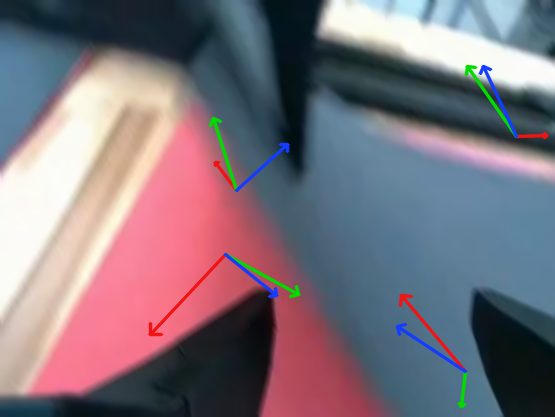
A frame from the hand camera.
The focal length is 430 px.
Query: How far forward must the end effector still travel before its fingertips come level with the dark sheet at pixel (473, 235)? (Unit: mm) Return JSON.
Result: {"result_mm": 144}
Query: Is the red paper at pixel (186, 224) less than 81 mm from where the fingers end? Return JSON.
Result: {"result": false}
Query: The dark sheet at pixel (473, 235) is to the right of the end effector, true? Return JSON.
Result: {"result": true}
